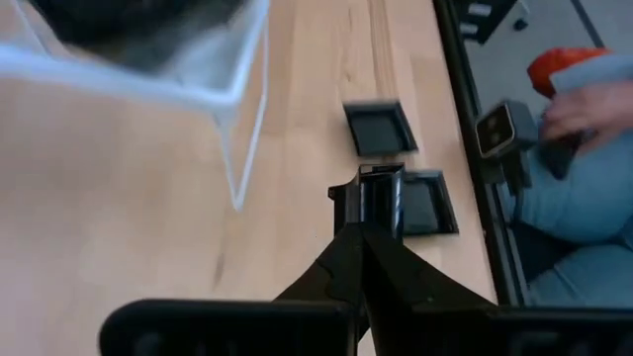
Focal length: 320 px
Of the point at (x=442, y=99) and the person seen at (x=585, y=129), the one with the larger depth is the person seen at (x=585, y=129).
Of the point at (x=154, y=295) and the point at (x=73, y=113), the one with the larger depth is the point at (x=73, y=113).
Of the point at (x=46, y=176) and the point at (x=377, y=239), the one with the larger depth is the point at (x=46, y=176).
